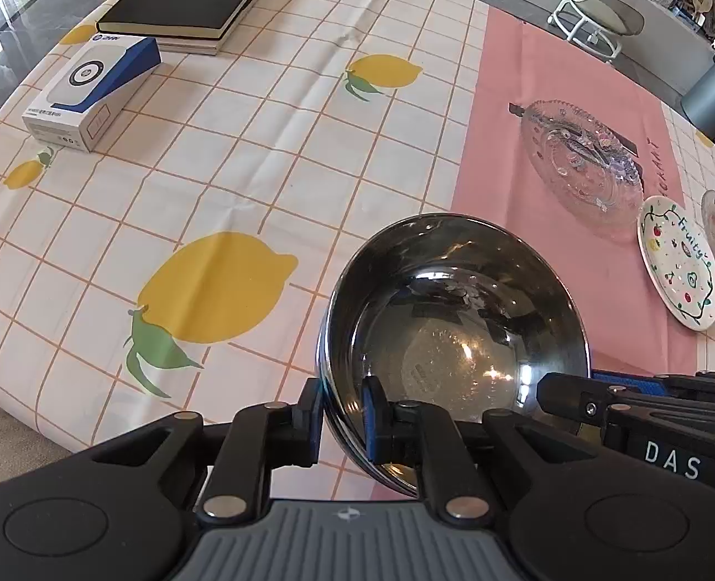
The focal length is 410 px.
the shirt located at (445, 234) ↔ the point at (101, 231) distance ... not in this picture
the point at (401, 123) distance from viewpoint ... 32.4 centimetres
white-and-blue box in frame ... YES
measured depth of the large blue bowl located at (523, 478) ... large blue bowl not visible
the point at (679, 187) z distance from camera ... 38.5 centimetres
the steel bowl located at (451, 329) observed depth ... 19.6 centimetres
